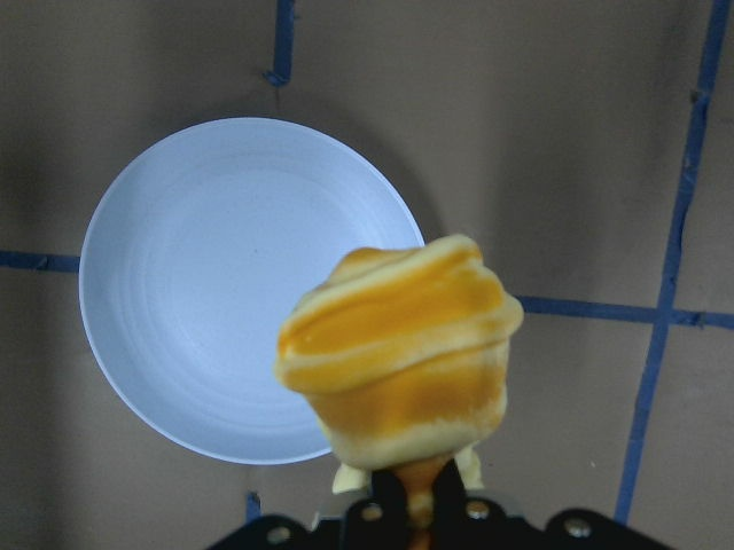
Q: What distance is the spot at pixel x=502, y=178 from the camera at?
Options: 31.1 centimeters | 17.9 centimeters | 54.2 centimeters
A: 31.1 centimeters
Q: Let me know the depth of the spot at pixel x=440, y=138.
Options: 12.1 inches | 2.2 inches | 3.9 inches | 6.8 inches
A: 12.1 inches
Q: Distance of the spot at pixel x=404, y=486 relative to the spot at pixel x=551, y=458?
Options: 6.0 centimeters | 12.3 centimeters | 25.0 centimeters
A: 25.0 centimeters
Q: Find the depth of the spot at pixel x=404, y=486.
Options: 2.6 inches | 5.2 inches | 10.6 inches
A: 5.2 inches
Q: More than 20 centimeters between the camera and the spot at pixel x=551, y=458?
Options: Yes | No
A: Yes
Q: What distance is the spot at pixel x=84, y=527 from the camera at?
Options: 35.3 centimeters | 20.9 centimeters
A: 35.3 centimeters
